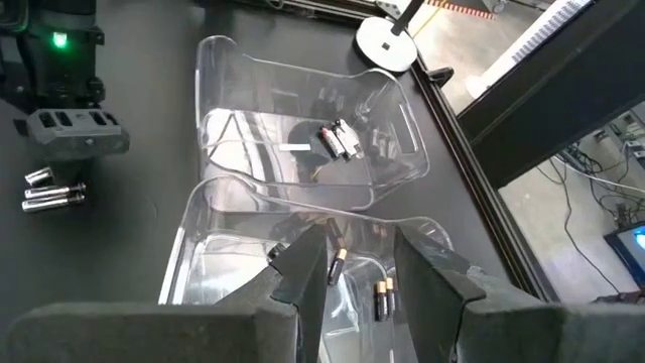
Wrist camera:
To remove the silver battery at (41, 175) from the shot by discarding one half, right or left, which half goes?
Answer: Left.
Suppose the image is rotated 180 degrees. Which of the dark battery at (388, 280) or the silver battery at (41, 175) would end up nearer the bottom edge?
Answer: The silver battery.
Project the centers of the dark battery at (388, 280) and the silver battery at (41, 175) onto the image's horizontal axis. Which end of the resulting interval, left or right, comes from the silver battery at (41, 175)?
Answer: Left.
If objects in the photo were listed from top to bottom, which of the silver battery at (41, 175) or the copper-tipped battery at (339, 260) would come earlier?
Answer: The silver battery.
